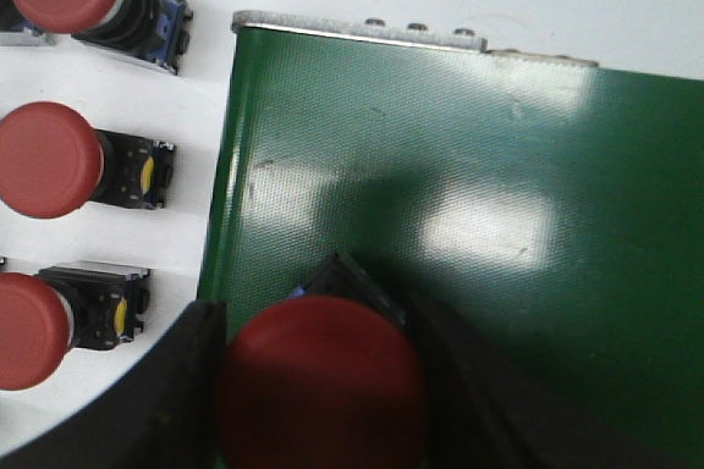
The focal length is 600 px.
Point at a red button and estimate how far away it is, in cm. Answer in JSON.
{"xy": [12, 335], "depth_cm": 19.2}
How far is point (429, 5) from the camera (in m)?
0.250
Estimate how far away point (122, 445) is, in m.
0.070
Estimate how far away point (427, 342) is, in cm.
11.2
